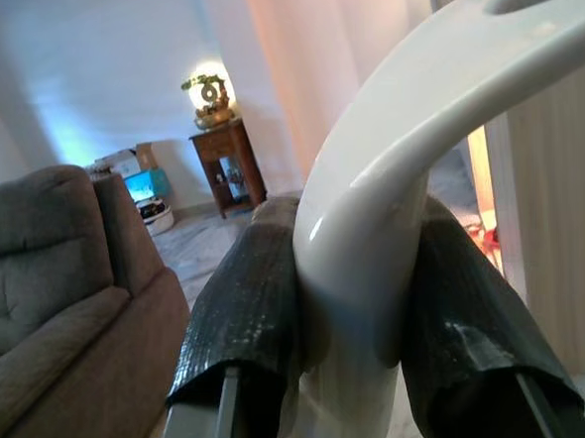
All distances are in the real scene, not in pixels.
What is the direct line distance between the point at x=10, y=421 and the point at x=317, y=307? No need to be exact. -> 43 in
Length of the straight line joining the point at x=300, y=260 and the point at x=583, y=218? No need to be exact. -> 43 in
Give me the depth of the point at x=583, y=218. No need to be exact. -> 36 in
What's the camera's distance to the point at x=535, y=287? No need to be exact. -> 40 in
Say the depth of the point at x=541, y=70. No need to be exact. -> 3 in
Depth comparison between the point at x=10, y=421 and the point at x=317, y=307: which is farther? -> the point at x=10, y=421
